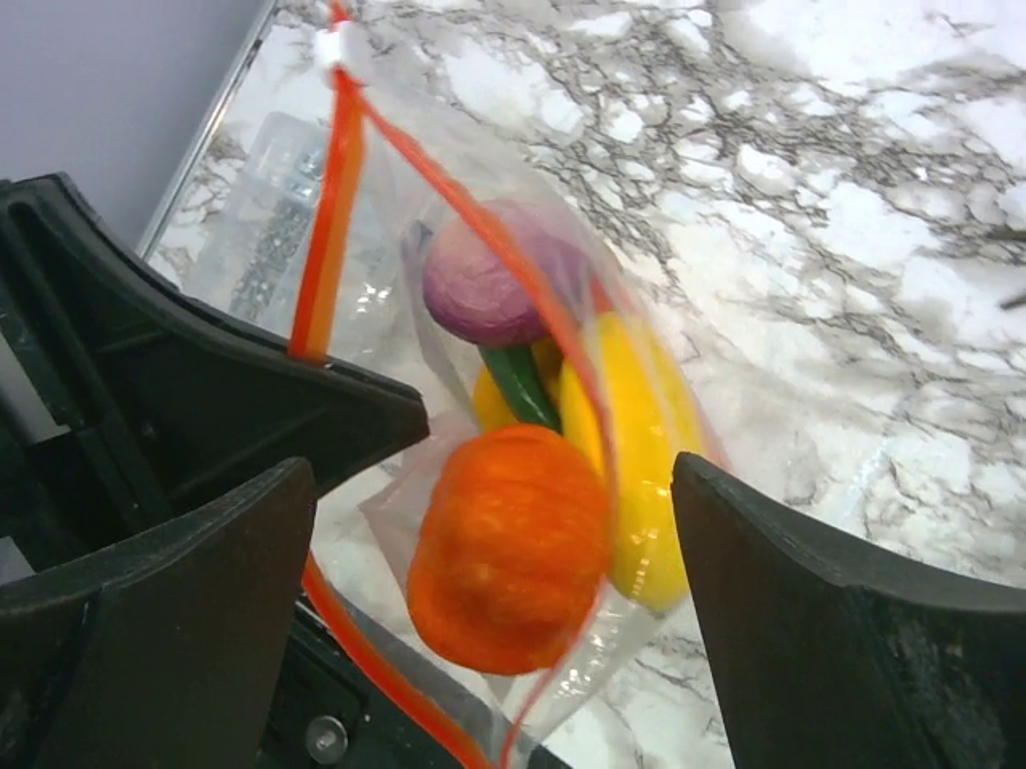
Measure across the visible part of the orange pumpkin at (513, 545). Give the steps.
Actual size ≈ 7.8 cm
Edges: (473, 668), (552, 431)
Size in pixels = √((552 − 473)² + (668 − 431)²) = 250 px
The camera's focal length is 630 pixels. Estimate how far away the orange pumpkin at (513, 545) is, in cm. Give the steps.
Distance = focal length × actual size / size in pixels = 630 × 7.8 / 250 = 19.7 cm
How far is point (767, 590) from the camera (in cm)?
8.8
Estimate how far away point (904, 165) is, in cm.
35.4
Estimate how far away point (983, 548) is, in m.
0.326
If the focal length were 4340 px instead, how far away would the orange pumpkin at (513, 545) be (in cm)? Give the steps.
Distance = focal length × actual size / size in pixels = 4340 × 7.8 / 250 = 135.4 cm
